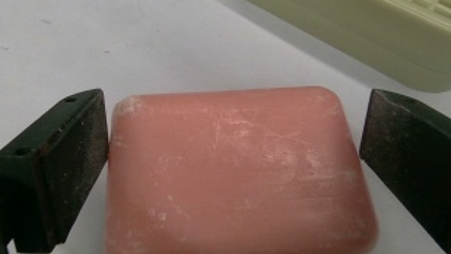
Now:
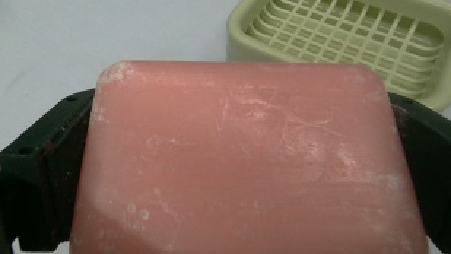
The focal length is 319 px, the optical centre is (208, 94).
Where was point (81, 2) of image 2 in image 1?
out of view
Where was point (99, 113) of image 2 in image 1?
moved
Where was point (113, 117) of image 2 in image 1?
moved
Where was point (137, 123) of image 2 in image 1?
moved
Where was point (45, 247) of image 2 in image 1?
on the gripper
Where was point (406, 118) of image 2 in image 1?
on the gripper
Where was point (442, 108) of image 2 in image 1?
out of view
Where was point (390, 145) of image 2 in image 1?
moved
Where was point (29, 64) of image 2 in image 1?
out of view
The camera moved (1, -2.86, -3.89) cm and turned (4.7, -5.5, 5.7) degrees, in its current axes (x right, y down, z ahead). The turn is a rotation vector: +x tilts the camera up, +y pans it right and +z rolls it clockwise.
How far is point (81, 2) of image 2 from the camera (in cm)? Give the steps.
Same point in image 1: out of view, so can't triangulate
Depth by eye ≈ 26.5 cm
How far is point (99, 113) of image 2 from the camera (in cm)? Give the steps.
Same point in image 1: it moved, so can't triangulate
Depth by eye ≈ 7.3 cm
